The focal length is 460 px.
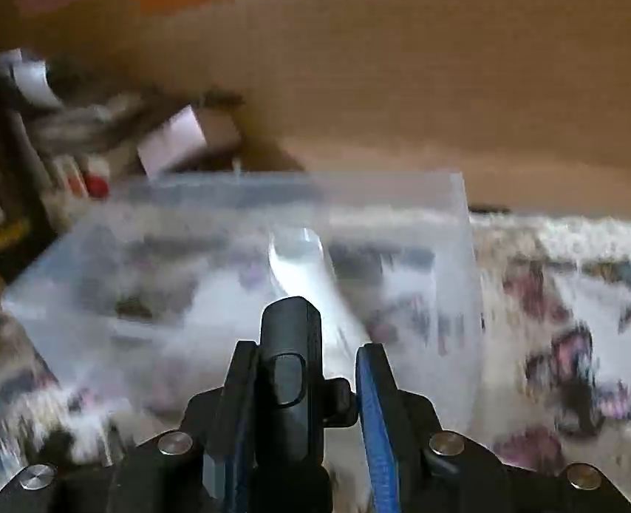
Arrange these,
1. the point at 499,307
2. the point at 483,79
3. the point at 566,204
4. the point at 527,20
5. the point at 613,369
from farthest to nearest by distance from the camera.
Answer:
the point at 566,204 > the point at 483,79 > the point at 527,20 > the point at 499,307 > the point at 613,369

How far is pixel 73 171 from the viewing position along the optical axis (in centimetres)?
37.4

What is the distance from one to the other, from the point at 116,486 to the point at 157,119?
1.183 ft

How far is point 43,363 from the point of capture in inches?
11.02

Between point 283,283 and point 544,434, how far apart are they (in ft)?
0.587

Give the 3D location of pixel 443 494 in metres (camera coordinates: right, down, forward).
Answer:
(0.023, 0.042, 0.071)

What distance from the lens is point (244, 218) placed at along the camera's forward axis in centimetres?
37.6

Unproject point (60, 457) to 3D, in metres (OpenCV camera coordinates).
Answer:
(-0.147, 0.117, 0.217)

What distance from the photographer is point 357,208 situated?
13.40 inches

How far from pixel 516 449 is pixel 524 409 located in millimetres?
26

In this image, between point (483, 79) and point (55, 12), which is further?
point (55, 12)

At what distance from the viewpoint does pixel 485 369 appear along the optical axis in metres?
0.239

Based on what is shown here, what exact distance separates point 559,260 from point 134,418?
12.24 inches

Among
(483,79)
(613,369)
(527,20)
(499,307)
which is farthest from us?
(483,79)

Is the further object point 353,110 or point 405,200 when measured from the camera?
point 353,110

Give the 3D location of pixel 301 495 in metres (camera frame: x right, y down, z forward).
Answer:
(-0.003, 0.055, 0.095)

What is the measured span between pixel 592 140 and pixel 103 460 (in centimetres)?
44.0

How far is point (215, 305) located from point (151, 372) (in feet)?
0.347

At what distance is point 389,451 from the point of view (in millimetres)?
79

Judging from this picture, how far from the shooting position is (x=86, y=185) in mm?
383

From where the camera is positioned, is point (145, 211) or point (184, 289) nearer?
point (184, 289)

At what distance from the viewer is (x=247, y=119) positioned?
16.82 inches

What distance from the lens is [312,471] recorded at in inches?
3.81
